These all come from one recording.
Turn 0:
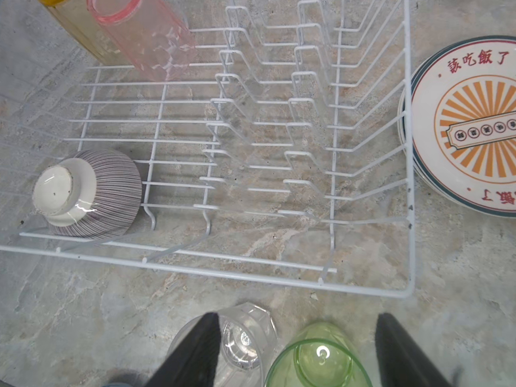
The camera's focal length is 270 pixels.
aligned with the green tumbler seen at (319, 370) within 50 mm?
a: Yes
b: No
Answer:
b
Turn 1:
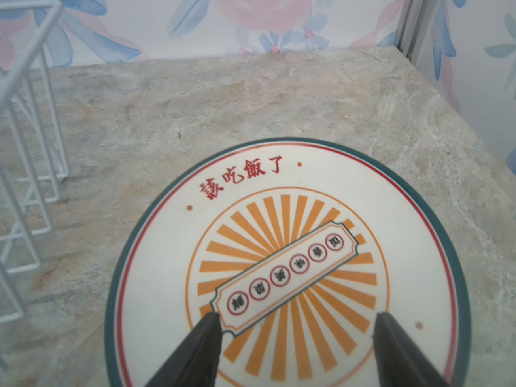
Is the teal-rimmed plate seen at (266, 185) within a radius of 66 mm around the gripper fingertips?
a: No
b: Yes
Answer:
a
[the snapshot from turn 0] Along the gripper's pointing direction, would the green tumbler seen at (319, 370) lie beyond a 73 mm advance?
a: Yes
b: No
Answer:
b
